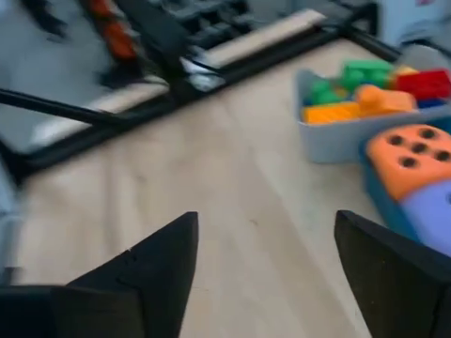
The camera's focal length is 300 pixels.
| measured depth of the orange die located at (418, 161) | 11.9 inches |
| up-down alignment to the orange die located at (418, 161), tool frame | Down 1.6 inches |
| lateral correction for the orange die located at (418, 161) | Right |
